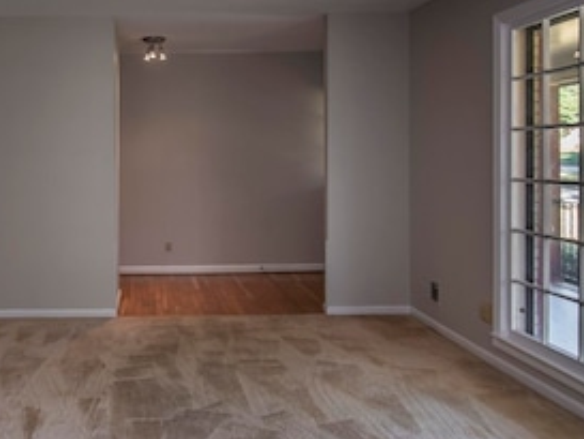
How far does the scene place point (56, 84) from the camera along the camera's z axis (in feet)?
15.0

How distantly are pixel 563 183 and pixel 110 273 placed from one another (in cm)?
327

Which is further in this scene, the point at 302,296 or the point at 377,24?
the point at 302,296

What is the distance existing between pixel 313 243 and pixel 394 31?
293cm

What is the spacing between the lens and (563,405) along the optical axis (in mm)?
3602

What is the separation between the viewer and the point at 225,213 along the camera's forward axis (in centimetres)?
707

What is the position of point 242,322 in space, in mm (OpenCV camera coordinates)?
(-434, 806, 4933)

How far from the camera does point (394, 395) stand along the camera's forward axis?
3645mm

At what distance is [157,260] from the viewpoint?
697 cm

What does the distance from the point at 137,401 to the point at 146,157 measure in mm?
4052

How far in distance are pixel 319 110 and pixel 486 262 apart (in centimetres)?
342

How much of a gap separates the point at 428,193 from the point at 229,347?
1.96 metres

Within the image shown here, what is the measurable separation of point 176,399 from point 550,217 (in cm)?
233

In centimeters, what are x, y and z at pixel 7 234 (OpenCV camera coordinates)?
(-236, 14, 462)

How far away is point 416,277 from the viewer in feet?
17.3

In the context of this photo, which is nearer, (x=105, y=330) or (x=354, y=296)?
(x=105, y=330)

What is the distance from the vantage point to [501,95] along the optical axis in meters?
3.97

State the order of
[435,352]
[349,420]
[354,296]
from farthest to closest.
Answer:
[354,296]
[435,352]
[349,420]

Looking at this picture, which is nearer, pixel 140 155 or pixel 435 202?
pixel 435 202

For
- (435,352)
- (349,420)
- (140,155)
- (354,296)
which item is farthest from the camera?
(140,155)

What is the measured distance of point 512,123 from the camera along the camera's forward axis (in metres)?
3.98

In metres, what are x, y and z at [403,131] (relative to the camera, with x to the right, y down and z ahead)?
(0.88, -0.76, 5.23)

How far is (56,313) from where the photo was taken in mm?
4762
